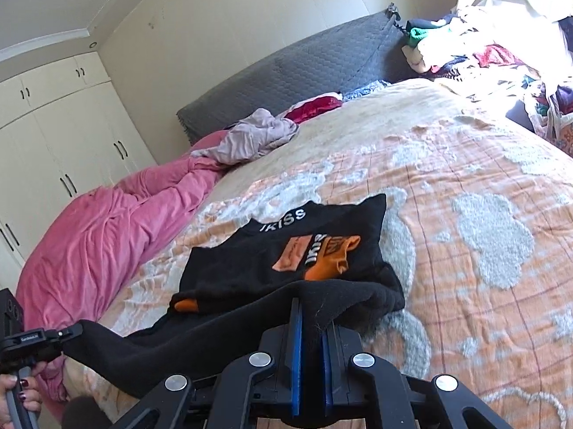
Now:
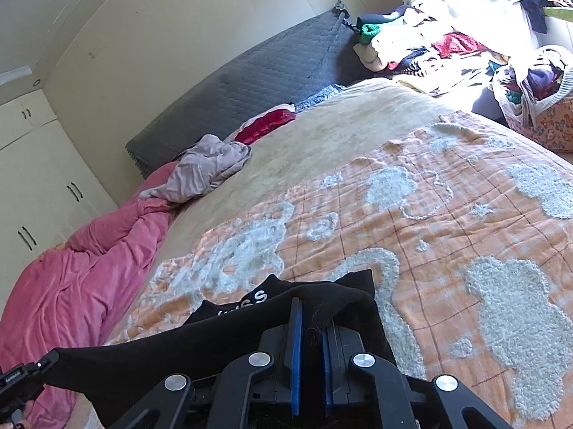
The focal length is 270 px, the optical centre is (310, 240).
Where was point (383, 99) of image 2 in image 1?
[421, 95]
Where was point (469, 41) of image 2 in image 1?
[507, 54]
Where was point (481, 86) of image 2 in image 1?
[515, 97]
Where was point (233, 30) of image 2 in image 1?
[290, 19]
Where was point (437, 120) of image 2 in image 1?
[459, 113]
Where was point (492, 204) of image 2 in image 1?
[483, 165]
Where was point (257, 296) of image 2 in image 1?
[297, 213]
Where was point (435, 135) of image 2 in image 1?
[455, 123]
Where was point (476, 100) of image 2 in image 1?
[509, 110]
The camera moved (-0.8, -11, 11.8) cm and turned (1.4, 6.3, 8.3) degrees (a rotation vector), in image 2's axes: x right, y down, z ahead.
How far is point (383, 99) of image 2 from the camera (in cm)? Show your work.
Match in image 1: (421, 95)
Lens distortion: too large to triangulate
Estimated depth: about 94.0 cm
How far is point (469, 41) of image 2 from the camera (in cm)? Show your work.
Match in image 1: (507, 54)
Lens distortion: too large to triangulate
Estimated depth: about 99.8 cm
